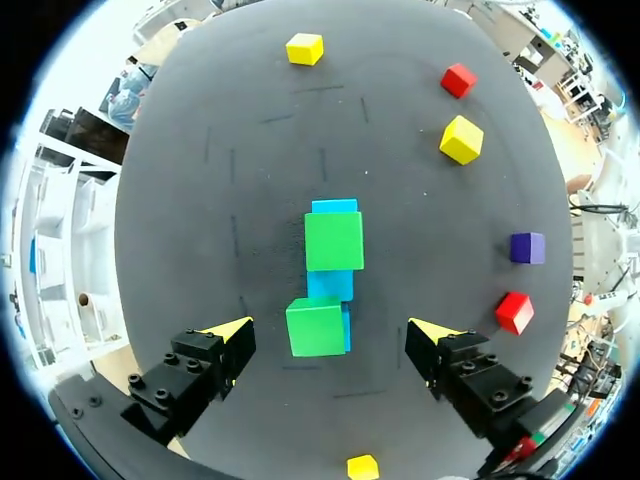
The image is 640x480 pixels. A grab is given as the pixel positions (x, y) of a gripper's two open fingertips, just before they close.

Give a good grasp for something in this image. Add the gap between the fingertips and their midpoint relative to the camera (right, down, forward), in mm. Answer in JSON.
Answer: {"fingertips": [[295, 245], [374, 243]], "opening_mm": 52, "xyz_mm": [3, 0, 138]}

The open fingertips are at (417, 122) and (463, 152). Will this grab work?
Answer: No

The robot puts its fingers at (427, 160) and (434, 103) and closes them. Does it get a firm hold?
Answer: No

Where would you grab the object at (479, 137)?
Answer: [[435, 129], [478, 158]]

